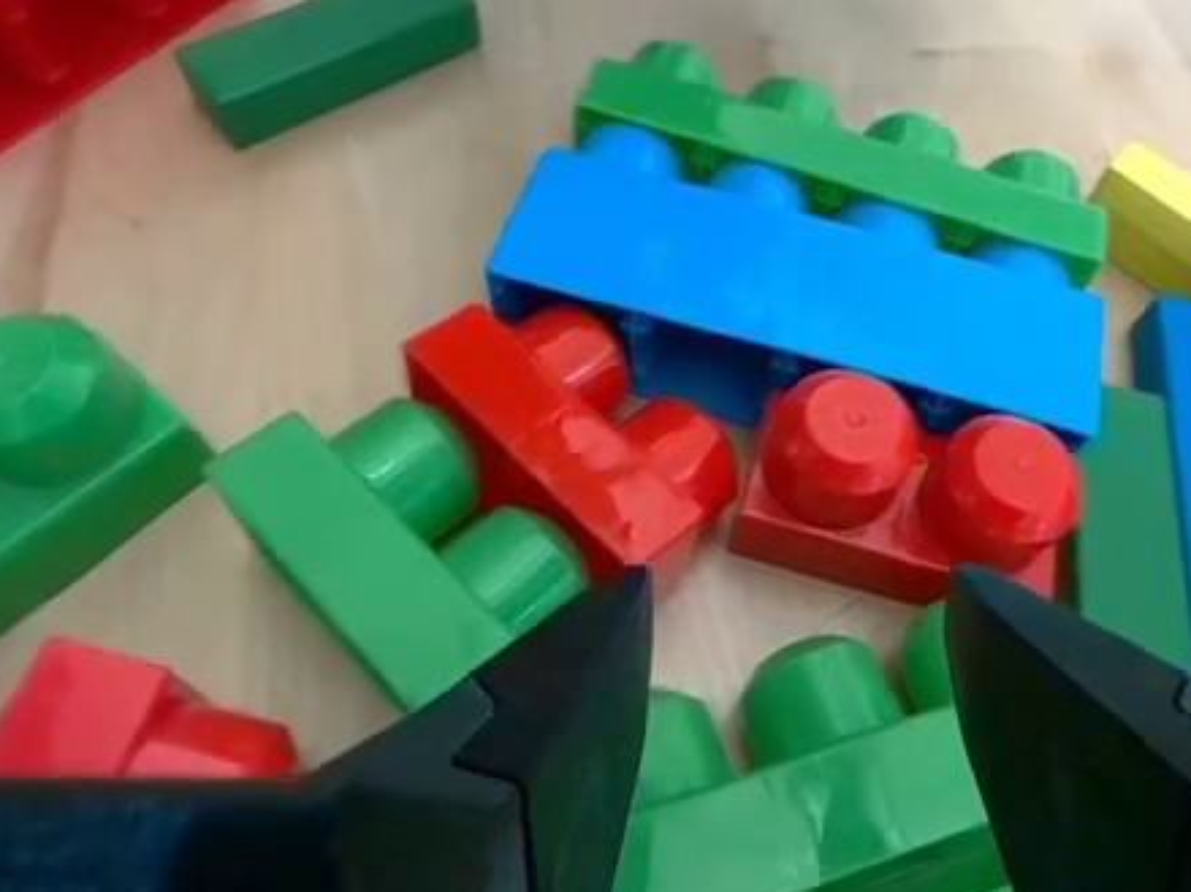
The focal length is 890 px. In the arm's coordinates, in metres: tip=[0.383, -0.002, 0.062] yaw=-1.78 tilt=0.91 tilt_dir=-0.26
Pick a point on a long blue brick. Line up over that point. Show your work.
Long blue brick: pixel (796, 277)
Where the gripper would land: (763, 708)
Gap right in the picture ≈ 0.006 m
Gap up in the picture ≈ 0.085 m
Picture right, in the arm's axes = (cos(yaw), sin(yaw)) = (cos(-1.78), sin(-1.78)) = (-0.208, -0.978)
Picture up, in the arm's axes = (-sin(yaw), cos(yaw)) = (0.978, -0.208)
Move = gap right · picture right + gap up · picture up = 0.006 · (-0.208, -0.978) + 0.085 · (0.978, -0.208) = (0.082, -0.024) m
New position = tip + move = (0.383, -0.002) + (0.082, -0.024) = (0.465, -0.026) m
Distance to move = √(0.082² + (-0.024)²) = 0.085 m
Lined up already (within 0.02 m)? 0.085 ≥ 0.02, so no
